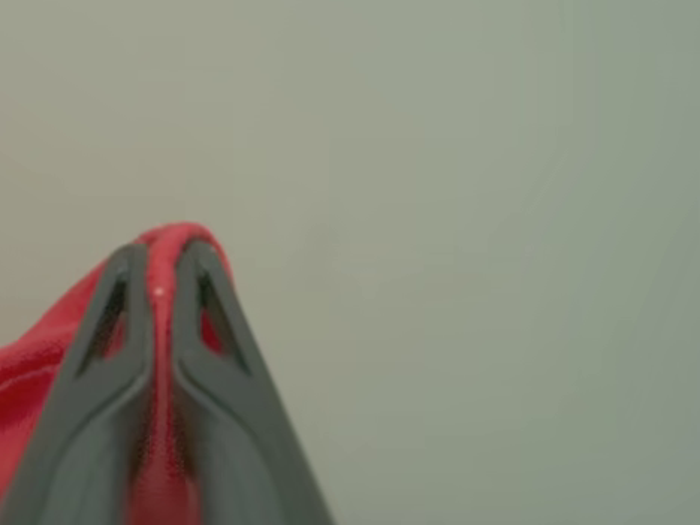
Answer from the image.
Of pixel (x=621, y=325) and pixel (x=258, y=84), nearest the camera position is pixel (x=258, y=84).
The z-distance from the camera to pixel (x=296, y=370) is 40 cm.
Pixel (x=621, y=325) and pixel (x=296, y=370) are 16 cm apart.
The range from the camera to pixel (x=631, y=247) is 40 cm.
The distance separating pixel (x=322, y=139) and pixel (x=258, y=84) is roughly 4 cm.
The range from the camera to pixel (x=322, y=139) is 36 cm.
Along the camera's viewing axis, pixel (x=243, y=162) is 36 cm out.
